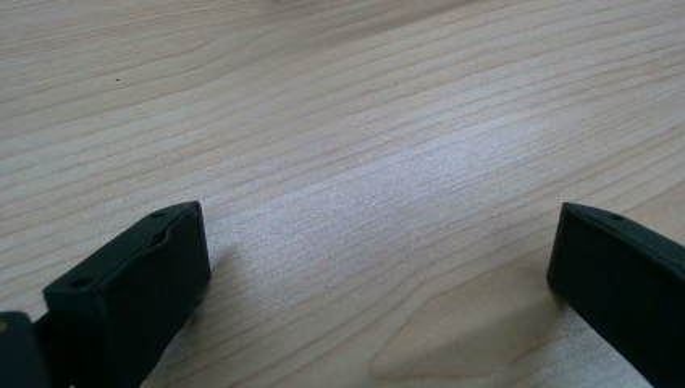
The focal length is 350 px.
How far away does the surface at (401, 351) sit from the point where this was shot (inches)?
3.5 inches

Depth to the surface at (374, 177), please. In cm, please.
11.2 centimeters

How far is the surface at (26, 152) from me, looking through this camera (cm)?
11.5 centimeters

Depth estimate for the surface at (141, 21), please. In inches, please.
5.7 inches

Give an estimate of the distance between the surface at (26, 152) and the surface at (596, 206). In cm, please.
18.6 centimeters

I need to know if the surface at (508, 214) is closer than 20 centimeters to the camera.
yes

